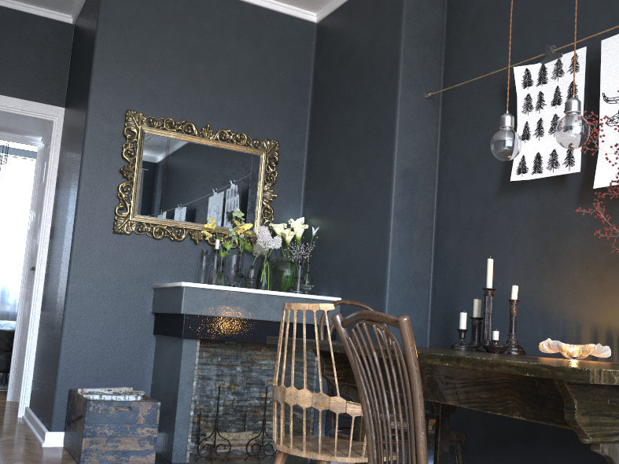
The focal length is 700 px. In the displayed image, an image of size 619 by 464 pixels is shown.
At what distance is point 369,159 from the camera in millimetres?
4139

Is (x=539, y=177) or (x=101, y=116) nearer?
(x=539, y=177)

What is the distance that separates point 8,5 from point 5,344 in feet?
10.4

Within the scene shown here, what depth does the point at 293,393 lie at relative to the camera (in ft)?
7.40

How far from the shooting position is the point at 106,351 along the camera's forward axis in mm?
4143

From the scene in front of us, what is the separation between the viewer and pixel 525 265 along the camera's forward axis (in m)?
3.32

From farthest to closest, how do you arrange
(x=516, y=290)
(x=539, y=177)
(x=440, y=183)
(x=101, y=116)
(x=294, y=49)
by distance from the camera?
(x=294, y=49), (x=101, y=116), (x=440, y=183), (x=539, y=177), (x=516, y=290)

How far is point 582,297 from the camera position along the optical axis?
9.83 ft

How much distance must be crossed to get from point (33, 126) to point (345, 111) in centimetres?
272

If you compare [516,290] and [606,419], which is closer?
[606,419]

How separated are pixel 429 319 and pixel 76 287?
2.06m

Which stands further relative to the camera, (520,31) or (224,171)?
(224,171)

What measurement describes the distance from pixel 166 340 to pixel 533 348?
2.07 m

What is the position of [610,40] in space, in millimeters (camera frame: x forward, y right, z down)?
(2932, 1257, -799)

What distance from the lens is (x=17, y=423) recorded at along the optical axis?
4639 millimetres

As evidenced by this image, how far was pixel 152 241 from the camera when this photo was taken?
4.33 meters

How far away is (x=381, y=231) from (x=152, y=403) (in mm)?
1552

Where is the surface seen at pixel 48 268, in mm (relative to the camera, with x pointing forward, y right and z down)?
(4928, -1849, 260)

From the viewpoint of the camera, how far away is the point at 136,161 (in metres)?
4.29

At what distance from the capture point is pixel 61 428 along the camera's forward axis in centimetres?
398

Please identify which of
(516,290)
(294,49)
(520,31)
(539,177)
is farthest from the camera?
(294,49)

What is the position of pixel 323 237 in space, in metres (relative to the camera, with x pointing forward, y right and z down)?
(4.52, 0.09, 0.03)

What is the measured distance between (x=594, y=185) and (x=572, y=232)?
11.6 inches
